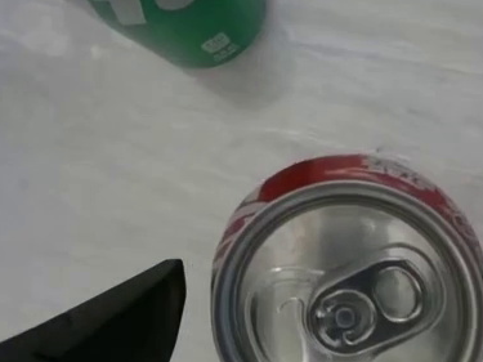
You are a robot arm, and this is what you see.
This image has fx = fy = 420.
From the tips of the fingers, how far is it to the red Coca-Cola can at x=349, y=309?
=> 20mm
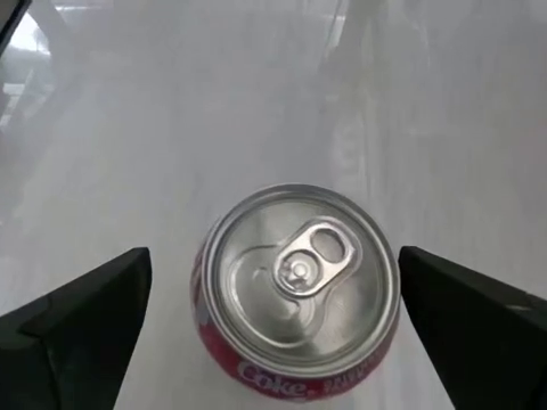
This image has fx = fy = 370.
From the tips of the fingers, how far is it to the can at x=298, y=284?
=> 11mm
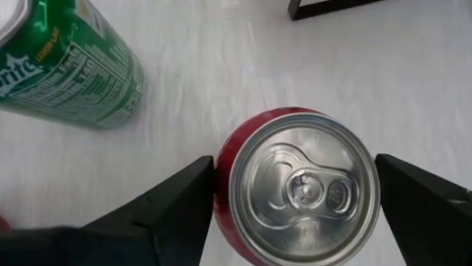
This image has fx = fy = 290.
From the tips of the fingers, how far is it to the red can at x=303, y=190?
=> 15mm
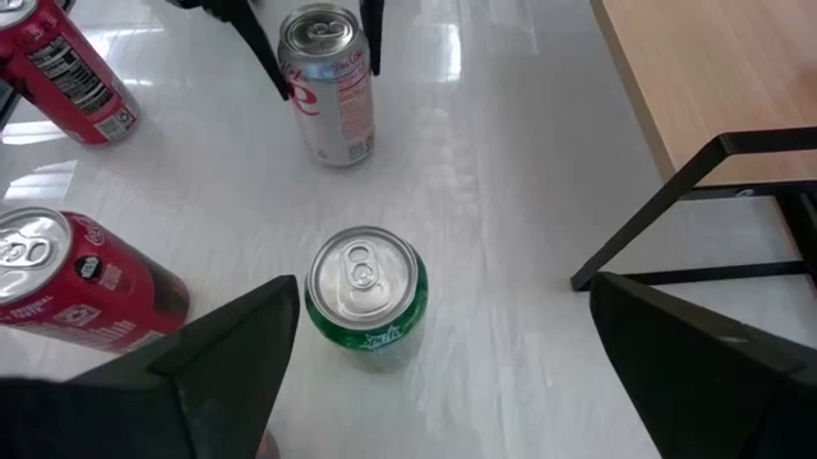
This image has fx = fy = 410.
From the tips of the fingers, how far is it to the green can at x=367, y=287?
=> 100mm
